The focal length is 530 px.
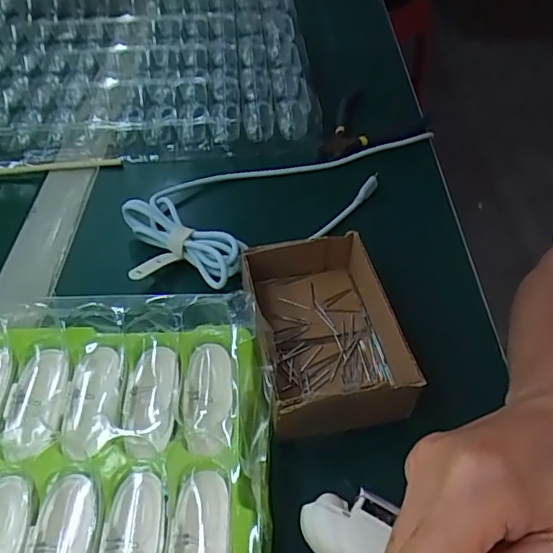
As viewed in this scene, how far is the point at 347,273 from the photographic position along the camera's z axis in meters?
0.37

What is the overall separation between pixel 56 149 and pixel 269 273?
23.8cm

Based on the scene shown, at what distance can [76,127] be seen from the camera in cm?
45.5

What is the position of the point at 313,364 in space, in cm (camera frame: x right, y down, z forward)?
(2.3, 5.4, 32.7)

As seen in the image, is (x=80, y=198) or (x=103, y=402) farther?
(x=80, y=198)

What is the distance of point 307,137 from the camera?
0.48m

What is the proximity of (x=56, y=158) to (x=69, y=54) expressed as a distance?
181mm

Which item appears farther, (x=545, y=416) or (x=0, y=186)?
(x=0, y=186)

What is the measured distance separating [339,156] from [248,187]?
8.7 centimetres

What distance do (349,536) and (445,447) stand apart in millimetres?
96

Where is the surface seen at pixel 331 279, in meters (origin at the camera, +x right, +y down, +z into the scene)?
(0.038, 0.002, 0.372)

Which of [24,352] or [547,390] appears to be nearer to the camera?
[547,390]

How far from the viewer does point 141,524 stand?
25.6 centimetres

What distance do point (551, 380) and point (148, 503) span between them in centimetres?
19.4

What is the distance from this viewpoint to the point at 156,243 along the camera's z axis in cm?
38.8

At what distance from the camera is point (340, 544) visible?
0.804 feet

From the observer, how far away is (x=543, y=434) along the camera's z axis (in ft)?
0.57

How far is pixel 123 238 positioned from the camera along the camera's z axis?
40.2cm

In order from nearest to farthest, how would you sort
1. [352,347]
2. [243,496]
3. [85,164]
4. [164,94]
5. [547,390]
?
[547,390]
[243,496]
[352,347]
[85,164]
[164,94]

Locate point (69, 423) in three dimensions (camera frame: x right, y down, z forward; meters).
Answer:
(-0.110, 0.078, 0.284)

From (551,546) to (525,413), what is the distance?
0.149ft

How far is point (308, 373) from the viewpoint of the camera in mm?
323

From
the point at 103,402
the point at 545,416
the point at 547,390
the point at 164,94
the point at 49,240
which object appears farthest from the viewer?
the point at 164,94
